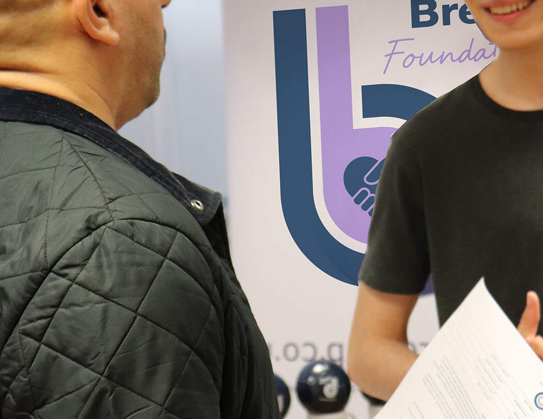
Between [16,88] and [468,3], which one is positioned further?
[468,3]

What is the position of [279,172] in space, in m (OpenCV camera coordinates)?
(0.01, -0.06, 1.56)

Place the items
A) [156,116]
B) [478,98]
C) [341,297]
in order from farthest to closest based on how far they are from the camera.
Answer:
1. [156,116]
2. [341,297]
3. [478,98]

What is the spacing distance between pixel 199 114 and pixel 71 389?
369 cm

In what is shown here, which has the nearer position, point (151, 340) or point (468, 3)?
point (151, 340)

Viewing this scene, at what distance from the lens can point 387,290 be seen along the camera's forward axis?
147cm

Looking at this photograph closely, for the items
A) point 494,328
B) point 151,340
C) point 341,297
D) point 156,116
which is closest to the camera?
point 151,340

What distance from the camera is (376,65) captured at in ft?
4.70

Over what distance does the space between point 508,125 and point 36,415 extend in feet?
2.80

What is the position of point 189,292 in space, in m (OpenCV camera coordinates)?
(-0.07, 0.07, 0.77)

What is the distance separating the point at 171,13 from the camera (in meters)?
4.38

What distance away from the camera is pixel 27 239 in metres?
0.77

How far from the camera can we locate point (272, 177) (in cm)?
160

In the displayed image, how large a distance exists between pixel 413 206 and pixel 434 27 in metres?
0.27

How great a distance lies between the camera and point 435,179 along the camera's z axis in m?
1.41

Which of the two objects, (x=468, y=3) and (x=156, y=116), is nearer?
(x=468, y=3)

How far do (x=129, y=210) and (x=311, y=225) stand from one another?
2.61 feet

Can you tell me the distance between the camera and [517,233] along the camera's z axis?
1348mm

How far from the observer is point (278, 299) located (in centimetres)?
184

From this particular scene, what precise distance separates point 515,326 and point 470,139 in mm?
281

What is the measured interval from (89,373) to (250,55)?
36.5 inches

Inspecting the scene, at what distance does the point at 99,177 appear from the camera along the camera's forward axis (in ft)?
2.59

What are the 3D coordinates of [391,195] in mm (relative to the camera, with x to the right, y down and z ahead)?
(181, -21, 1437)
